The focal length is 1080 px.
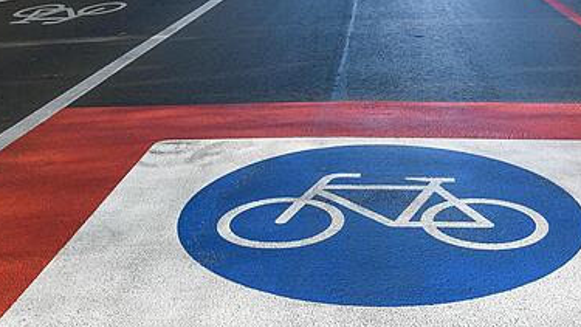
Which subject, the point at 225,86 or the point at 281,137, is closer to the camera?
the point at 281,137

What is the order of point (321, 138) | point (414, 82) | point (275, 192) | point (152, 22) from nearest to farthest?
point (275, 192) < point (321, 138) < point (414, 82) < point (152, 22)

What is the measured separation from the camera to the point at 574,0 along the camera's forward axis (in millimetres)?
14464

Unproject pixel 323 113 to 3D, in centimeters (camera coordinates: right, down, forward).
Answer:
(23, -34, 744)

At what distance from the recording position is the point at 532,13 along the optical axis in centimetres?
1315

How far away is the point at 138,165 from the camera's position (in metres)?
6.20

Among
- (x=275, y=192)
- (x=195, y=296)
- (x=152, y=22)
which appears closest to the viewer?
(x=195, y=296)

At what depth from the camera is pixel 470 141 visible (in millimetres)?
6467

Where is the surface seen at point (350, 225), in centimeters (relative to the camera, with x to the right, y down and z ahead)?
(28, 28, 490)

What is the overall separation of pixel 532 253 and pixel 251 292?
123cm

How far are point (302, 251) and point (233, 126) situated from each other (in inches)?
106

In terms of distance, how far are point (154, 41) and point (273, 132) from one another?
4.71 m

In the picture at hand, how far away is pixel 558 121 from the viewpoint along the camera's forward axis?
23.3 ft

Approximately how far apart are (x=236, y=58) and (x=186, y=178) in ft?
14.4

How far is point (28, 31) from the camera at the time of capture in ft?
40.0

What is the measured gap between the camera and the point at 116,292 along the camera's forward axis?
13.7ft

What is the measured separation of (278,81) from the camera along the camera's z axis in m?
8.85

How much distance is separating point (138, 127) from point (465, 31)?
535cm

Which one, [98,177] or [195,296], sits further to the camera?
[98,177]

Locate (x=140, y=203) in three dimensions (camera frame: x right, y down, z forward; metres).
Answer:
(-0.74, 0.20, 5.40)

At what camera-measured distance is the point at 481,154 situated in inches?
242

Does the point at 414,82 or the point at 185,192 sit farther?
the point at 414,82

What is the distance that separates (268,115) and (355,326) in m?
3.84
